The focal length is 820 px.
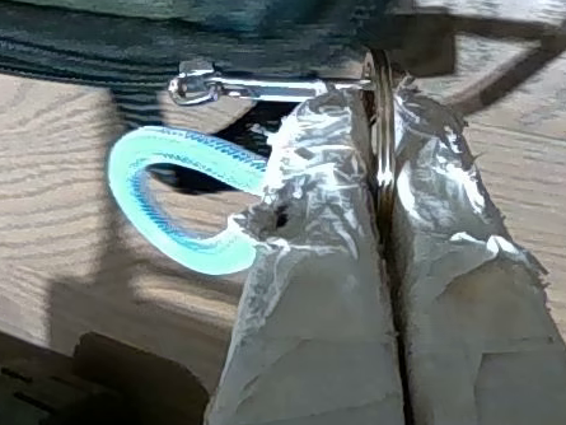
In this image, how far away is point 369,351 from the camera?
89 millimetres

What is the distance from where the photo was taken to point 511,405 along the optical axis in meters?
0.086

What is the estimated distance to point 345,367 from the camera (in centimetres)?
8.7

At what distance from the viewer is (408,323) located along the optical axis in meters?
0.096

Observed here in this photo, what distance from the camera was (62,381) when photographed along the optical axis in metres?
0.413

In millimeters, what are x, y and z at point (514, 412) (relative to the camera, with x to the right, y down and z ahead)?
(24, 21, 85)

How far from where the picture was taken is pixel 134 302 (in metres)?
0.422

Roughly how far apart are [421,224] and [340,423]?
0.035 m

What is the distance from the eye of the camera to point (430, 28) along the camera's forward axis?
11.41 inches

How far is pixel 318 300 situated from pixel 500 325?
0.021 metres

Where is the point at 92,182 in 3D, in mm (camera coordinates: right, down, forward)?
(-93, -15, 401)

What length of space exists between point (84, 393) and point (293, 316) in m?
0.337

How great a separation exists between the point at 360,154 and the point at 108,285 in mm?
328

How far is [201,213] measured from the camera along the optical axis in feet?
1.208

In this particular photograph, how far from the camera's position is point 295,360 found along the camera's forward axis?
89mm

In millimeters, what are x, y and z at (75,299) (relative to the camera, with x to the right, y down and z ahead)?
(-110, 46, 443)
